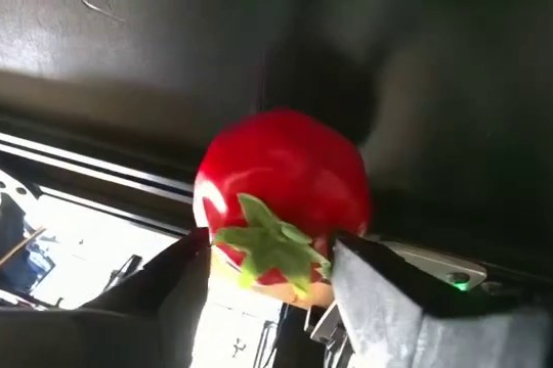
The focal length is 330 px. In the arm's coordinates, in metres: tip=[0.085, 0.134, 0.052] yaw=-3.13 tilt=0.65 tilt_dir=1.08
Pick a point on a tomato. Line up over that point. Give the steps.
Tomato: pixel (280, 159)
Going straight down, the gripper lands at: (273, 244)
Offset right in the image ≈ -0.004 m
Offset up in the image ≈ 0.025 m
Image right, in the arm's axes = (cos(yaw), sin(yaw)) = (cos(-3.13), sin(-3.13)) = (-1.000, -0.012)
Image up, in the arm's axes = (-sin(yaw), cos(yaw)) = (0.012, -1.000)
Move = offset right × image right + offset up × image up = -0.004 × (-1.000, -0.012) + 0.025 × (0.012, -1.000) = (0.004, -0.025) m
New position = tip + move = (0.085, 0.134) + (0.004, -0.025) = (0.089, 0.109) m
Distance to move = √(0.004² + (-0.025)²) = 0.025 m
Already lined up (within 0.02 m)? 0.025 ≥ 0.02, so no
